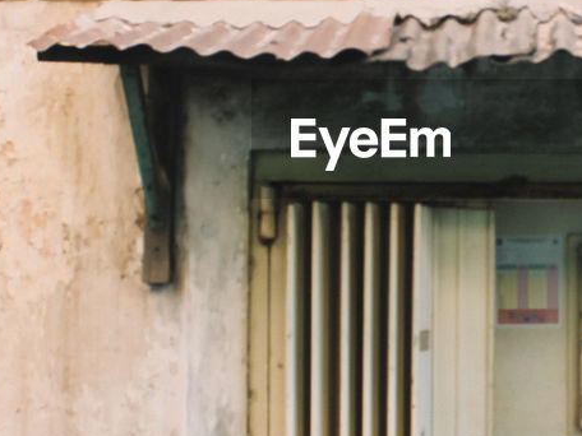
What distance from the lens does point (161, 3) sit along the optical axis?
343 cm

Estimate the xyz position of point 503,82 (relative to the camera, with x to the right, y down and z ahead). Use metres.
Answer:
(0.72, -0.46, 3.37)

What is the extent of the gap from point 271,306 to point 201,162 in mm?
551

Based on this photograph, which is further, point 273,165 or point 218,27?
point 273,165

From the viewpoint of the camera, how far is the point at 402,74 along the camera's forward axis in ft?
11.3

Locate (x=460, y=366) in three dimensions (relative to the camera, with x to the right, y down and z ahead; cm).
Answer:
(56, 49, 336)

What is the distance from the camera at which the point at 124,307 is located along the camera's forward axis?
12.1 feet

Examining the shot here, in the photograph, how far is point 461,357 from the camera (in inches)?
132

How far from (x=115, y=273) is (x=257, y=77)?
0.83 meters

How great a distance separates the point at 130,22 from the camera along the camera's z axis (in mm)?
3077

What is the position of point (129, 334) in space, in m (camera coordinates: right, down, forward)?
(-0.53, 0.39, 3.68)

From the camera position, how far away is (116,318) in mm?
3691

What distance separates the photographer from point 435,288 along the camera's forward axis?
3.36 meters

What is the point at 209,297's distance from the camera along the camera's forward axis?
362cm

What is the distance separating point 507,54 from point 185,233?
143 cm

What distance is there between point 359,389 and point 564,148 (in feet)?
3.46

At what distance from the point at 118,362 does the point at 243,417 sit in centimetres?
46

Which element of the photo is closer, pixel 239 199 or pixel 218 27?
pixel 218 27

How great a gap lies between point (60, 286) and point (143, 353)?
0.37 meters

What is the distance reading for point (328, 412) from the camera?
3.47 m
